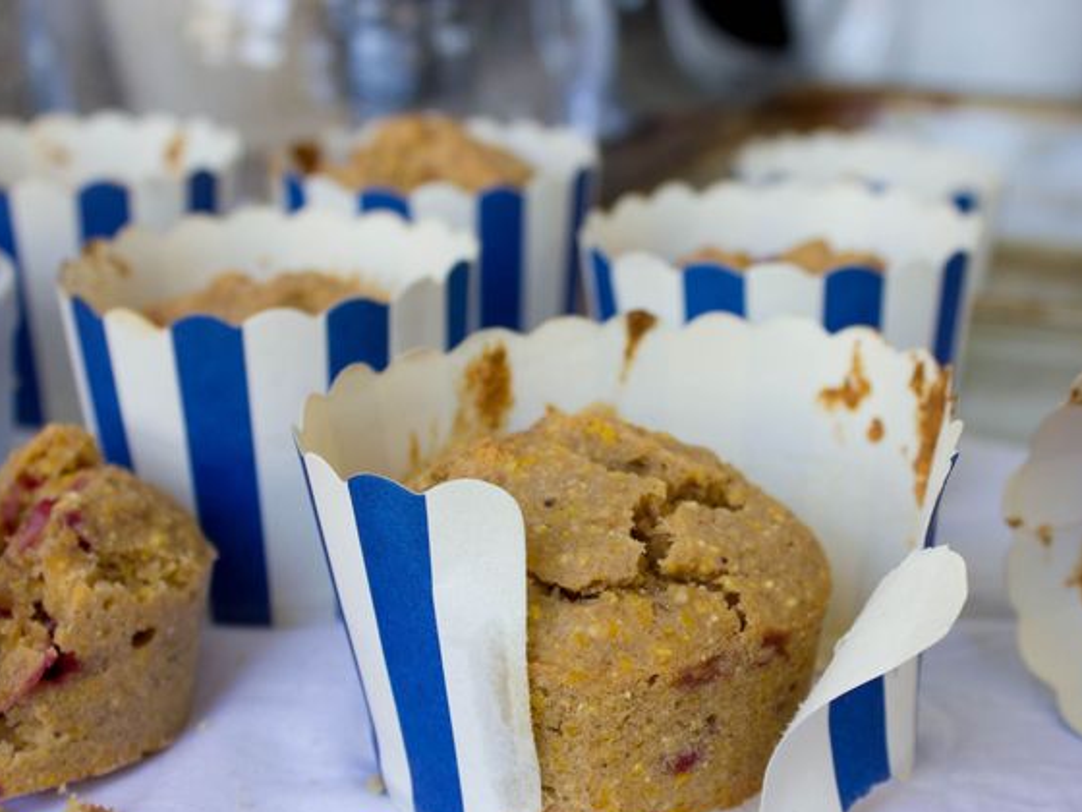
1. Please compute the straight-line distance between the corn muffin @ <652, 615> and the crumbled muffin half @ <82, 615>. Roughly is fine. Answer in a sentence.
Going straight from the corn muffin @ <652, 615> to the crumbled muffin half @ <82, 615> covers 3 inches.
